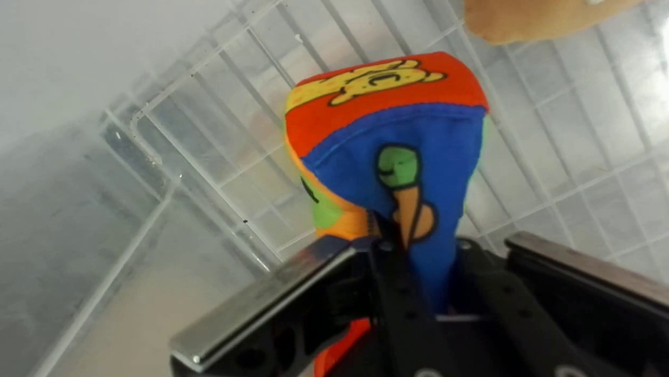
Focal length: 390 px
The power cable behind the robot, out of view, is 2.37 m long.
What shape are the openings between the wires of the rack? Long, narrow rectangles
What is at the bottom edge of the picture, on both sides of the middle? It is a black gripper with two metal-edged jaws.
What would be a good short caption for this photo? Gripper reaching a colourful cloth toy on a wire rack
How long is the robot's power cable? 2.37 m
From this vantage point, how far off is the printed cloth cube at (398, 138) in metres? Leave out the unit. 0.124
